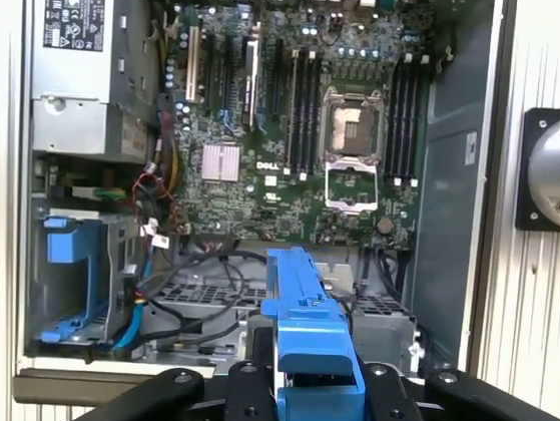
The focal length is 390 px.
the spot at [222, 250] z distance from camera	485 millimetres
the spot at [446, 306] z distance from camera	394 millimetres
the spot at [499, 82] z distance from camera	343 millimetres
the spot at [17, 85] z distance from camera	325 millimetres
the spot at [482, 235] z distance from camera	349 millimetres
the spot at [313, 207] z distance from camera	490 millimetres
